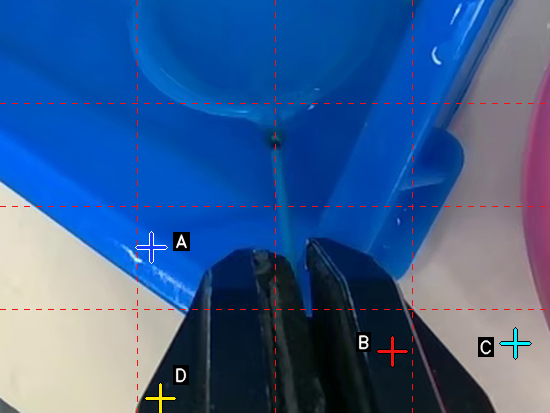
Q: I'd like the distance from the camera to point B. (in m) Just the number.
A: 0.065
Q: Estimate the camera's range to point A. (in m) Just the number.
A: 0.117
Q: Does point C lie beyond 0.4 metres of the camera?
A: no
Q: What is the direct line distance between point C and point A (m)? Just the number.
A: 0.108
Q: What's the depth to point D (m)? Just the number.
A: 0.062
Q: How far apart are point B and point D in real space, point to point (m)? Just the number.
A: 0.025
